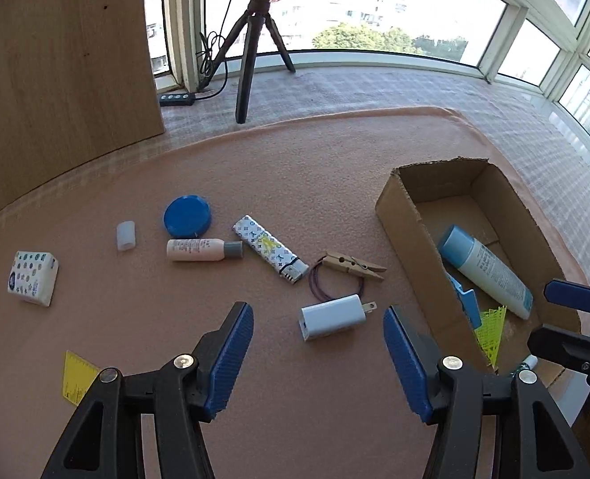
> quick q: the pink mat at x=273, y=164 under 200 mm from the cam?
no
> What's the z-distance of the patterned lighter at x=270, y=248 from the camera? (in millimeters)
251
> Say which is more distant from the camera: the blue lid at x=187, y=217 or the surface at x=131, y=366.
blue lid at x=187, y=217
> Estimate the distance from the camera to the small pink bottle at x=202, y=250. (in millimeters)
236
> Between the cardboard box at x=402, y=217 and the surface at x=364, y=40, how much farther out is the latter? (in millimeters)
250
> Which is the closer of the two, the white charger at x=333, y=317 or the white cap at x=126, y=236?
white charger
